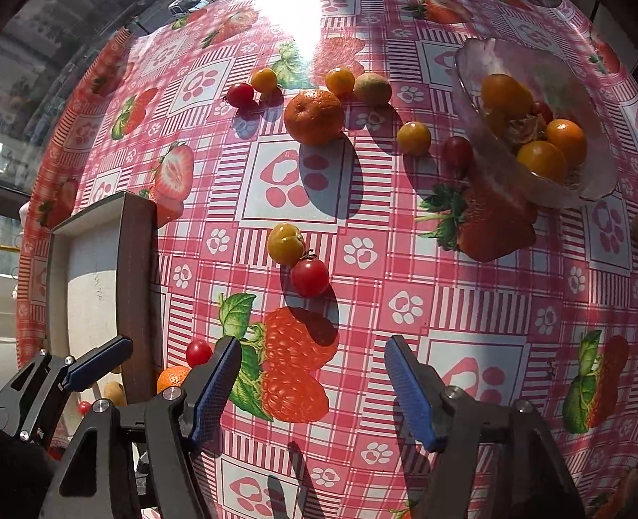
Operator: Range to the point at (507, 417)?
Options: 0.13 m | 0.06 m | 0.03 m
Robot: 0.06 m
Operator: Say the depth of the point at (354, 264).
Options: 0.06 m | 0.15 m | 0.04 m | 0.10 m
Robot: 0.15 m
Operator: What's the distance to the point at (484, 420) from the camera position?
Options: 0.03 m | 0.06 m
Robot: 0.06 m
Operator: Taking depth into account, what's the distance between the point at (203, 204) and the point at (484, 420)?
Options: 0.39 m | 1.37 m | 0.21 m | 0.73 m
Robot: 0.21 m
